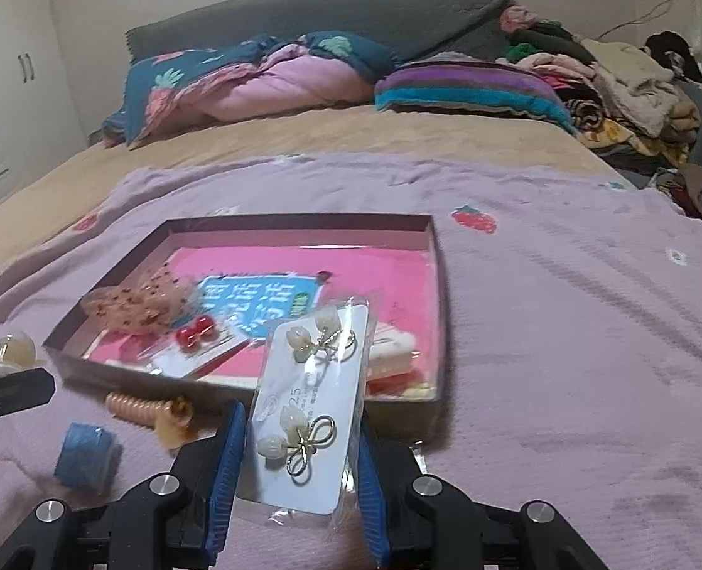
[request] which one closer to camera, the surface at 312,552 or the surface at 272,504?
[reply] surface at 272,504
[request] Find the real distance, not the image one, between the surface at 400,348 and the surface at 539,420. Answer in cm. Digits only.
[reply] 10.1
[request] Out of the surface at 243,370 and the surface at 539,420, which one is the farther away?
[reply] surface at 243,370
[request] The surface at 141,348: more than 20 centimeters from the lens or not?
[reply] yes
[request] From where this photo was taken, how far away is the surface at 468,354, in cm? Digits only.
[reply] 26.1
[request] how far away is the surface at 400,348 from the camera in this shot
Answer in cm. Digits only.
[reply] 23.5
